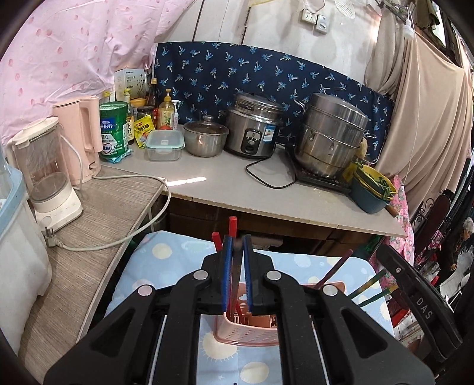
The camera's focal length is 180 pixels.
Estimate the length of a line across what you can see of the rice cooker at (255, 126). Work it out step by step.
True span ≈ 22.7 cm
Endpoints: (226, 121), (278, 131)
Span in pixels = sqrt((278 - 226)^2 + (131 - 121)^2) = 53 px
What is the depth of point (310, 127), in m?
0.647
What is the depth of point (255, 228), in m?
0.699
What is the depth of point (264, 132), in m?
0.708
